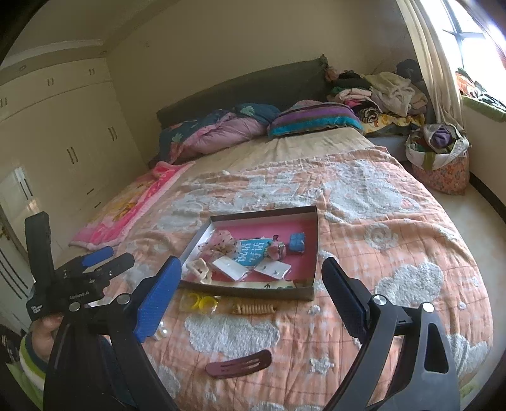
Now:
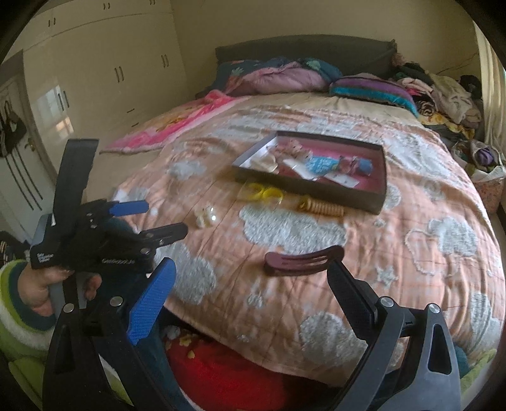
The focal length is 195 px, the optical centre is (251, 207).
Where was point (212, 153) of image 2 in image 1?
[158, 253]
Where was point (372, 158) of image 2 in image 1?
[308, 223]
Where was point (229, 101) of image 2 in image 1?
[175, 172]
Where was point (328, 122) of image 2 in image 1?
[265, 182]
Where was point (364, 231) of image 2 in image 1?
[297, 323]
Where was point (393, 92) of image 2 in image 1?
[331, 114]
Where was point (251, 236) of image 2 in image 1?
[196, 346]
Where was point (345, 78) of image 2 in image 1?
[281, 116]
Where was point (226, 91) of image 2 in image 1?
[171, 161]
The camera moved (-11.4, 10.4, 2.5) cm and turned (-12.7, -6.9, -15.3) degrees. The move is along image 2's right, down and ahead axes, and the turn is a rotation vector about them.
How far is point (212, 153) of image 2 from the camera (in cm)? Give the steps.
In image 1: (158, 253)
Lens distortion: too large to triangulate
Depth by eye ≈ 54.5 cm
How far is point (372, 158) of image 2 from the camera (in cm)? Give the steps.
In image 1: (308, 223)
Lens distortion: too large to triangulate
Depth by eye ≈ 40.7 cm
